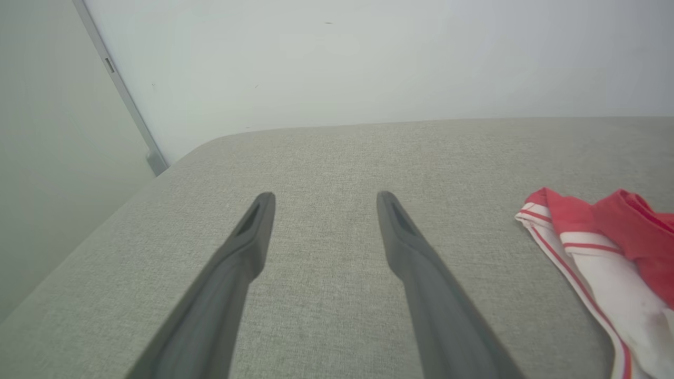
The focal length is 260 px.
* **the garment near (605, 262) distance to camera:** 0.167 meters
